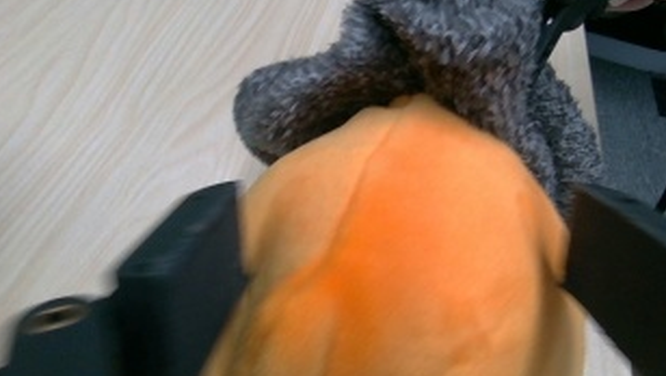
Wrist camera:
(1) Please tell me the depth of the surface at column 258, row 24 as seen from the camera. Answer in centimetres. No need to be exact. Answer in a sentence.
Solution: In this image, the depth of the surface at column 258, row 24 is roughly 36 centimetres.
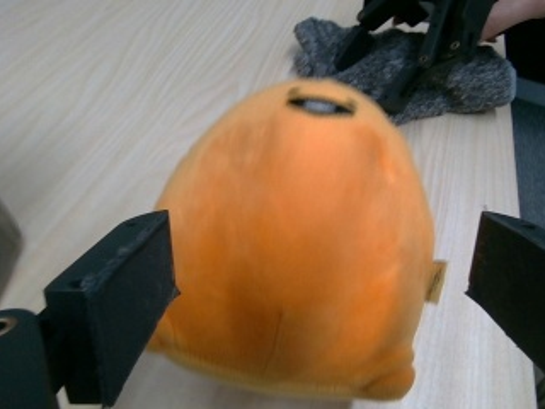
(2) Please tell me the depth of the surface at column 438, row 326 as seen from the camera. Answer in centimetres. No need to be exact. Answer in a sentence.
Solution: In this image, the depth of the surface at column 438, row 326 is roughly 20 centimetres.
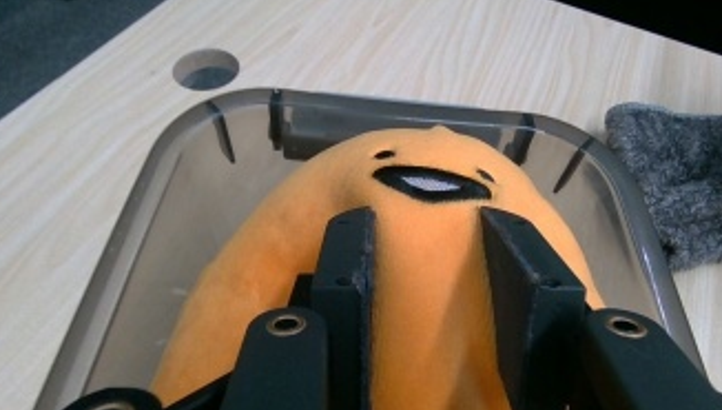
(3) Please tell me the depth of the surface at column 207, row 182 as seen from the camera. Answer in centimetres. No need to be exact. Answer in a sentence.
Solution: In this image, the depth of the surface at column 207, row 182 is roughly 18 centimetres.
